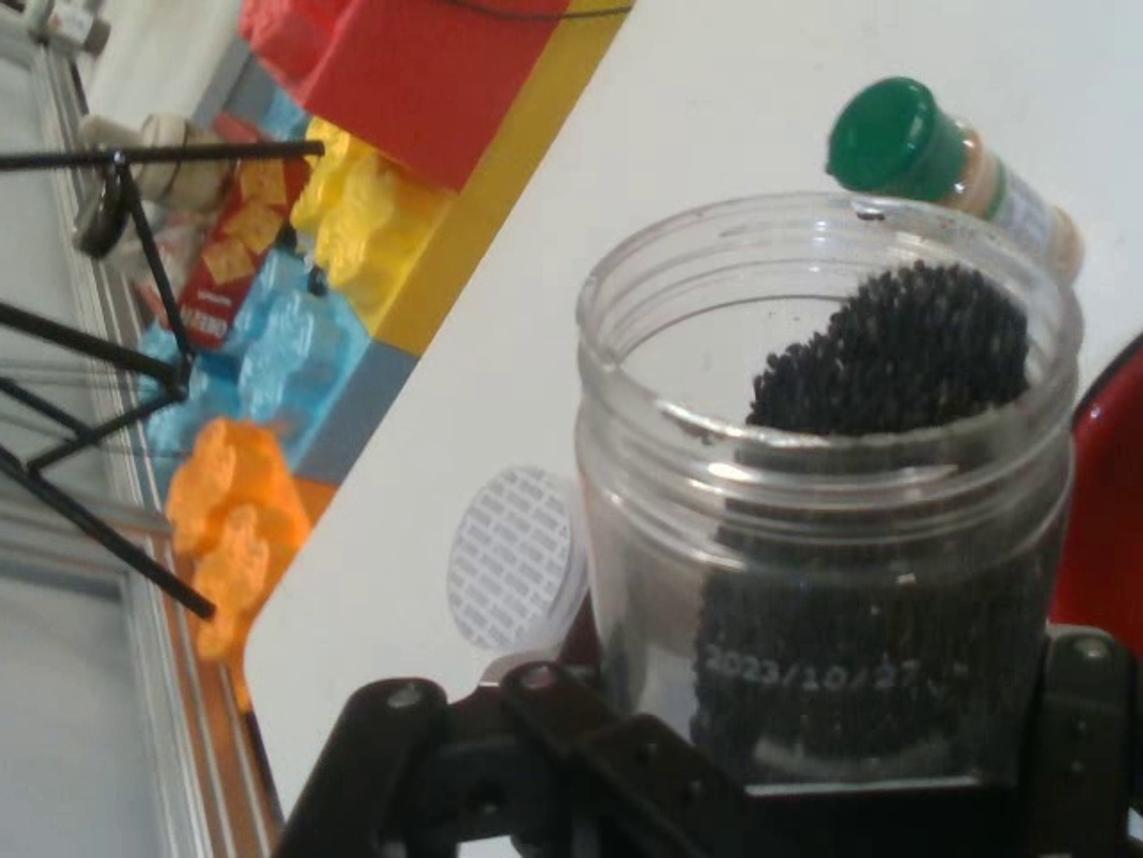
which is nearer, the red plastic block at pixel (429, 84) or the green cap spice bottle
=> The green cap spice bottle.
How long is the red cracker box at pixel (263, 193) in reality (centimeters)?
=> It's 19 centimetres long.
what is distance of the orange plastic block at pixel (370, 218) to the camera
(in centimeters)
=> Close to 93 centimetres.
